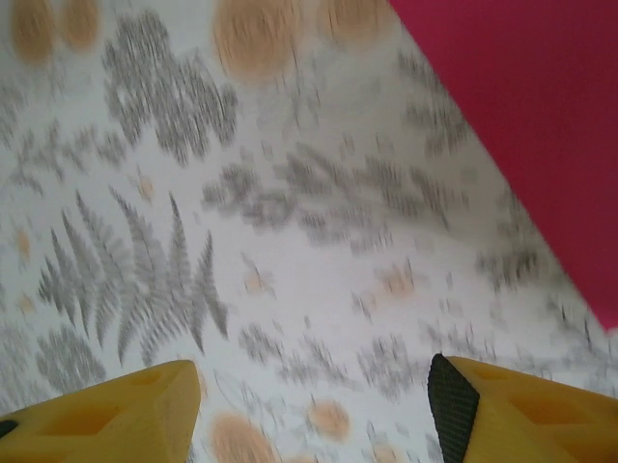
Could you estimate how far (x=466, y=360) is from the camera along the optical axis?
86 millimetres

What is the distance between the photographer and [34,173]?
0.23 meters

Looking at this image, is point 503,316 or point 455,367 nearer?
point 455,367

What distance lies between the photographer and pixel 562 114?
0.347 ft

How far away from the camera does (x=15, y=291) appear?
25.8 centimetres

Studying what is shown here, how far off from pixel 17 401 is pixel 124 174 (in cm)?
22.6

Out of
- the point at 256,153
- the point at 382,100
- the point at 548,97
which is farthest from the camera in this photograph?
the point at 256,153

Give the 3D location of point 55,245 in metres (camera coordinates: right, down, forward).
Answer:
(-0.156, 0.009, 0.228)

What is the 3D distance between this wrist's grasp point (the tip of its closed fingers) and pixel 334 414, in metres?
0.08

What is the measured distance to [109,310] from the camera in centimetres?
21.4

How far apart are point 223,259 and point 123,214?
0.07 meters

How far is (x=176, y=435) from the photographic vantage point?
78 mm

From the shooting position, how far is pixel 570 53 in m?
0.10

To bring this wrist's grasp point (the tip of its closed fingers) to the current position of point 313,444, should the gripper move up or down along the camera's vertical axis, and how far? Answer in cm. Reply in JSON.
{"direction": "down", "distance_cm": 5.9}

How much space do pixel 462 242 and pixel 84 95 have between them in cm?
19.6

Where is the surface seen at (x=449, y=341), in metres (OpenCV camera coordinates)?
(0.048, 0.039, 0.131)

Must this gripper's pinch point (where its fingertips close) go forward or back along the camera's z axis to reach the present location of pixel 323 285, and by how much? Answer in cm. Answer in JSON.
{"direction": "forward", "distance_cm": 5.6}

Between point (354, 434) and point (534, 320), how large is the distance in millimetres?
85

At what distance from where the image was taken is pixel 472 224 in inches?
4.78

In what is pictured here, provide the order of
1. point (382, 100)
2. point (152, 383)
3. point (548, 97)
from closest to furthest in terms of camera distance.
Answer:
point (152, 383), point (548, 97), point (382, 100)

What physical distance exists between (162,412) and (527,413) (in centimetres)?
7.0

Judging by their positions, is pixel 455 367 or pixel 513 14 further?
pixel 513 14

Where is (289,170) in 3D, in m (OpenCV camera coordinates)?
(-0.009, -0.024, 0.148)

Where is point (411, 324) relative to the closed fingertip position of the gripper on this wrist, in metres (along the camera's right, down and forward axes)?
(0.035, -0.002, 0.043)

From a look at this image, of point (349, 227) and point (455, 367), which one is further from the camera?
point (349, 227)

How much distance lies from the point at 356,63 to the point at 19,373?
31.9cm

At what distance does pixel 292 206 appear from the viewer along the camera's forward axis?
0.15m
